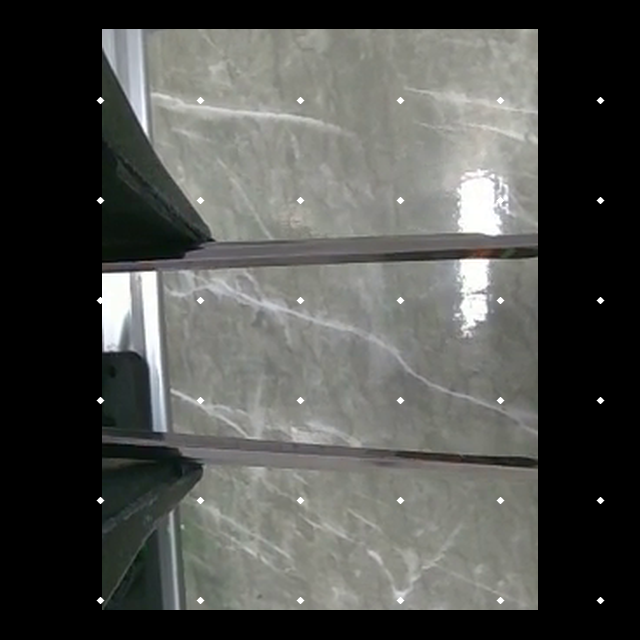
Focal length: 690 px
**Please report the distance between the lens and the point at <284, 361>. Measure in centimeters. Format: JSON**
{"result_cm": 30.7}

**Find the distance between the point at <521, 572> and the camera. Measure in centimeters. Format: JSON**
{"result_cm": 25.9}

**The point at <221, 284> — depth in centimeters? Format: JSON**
{"result_cm": 32.2}

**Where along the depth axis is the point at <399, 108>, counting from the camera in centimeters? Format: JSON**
{"result_cm": 27.9}

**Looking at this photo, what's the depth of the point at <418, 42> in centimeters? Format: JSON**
{"result_cm": 27.5}

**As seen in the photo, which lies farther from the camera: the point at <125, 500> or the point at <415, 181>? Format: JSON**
{"result": "point at <415, 181>"}

